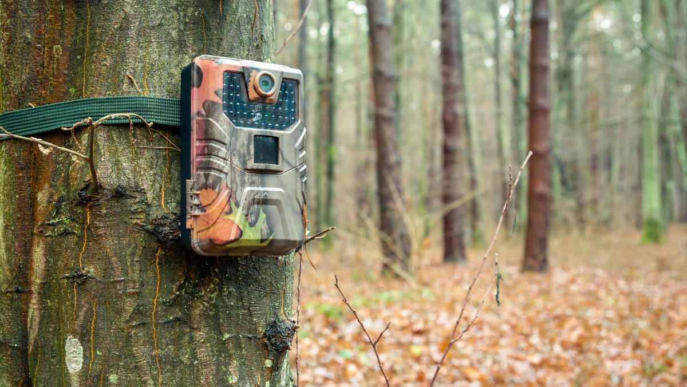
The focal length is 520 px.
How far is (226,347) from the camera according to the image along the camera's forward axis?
1.18 metres

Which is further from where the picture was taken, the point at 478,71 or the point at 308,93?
the point at 478,71

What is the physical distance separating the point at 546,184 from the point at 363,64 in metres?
13.6

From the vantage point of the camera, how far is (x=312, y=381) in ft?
12.5

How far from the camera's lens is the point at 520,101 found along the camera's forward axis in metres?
16.3

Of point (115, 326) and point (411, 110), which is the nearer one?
point (115, 326)

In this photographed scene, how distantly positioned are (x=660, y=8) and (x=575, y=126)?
805cm

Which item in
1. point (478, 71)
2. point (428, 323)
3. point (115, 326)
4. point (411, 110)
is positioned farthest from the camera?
point (478, 71)

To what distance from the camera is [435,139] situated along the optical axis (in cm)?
2261

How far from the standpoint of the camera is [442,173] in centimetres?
1146

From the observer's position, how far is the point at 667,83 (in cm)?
1627

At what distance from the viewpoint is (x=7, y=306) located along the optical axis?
1194 mm

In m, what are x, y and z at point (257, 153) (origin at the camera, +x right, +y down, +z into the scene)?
(-0.19, -0.09, 1.11)

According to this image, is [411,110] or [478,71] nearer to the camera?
[411,110]

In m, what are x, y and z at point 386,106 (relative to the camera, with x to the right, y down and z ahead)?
(0.72, -1.46, 8.73)

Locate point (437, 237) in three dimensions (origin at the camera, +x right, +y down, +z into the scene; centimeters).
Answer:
(359, 169, 1967)

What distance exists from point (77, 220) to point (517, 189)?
1560 centimetres

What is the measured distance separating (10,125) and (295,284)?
6.19 metres

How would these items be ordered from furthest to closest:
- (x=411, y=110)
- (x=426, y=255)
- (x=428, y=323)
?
(x=411, y=110)
(x=426, y=255)
(x=428, y=323)

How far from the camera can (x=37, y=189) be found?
46.0 inches

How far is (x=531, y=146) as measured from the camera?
29.9 ft

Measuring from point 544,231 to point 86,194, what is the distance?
360 inches

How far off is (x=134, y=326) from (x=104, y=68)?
57 cm
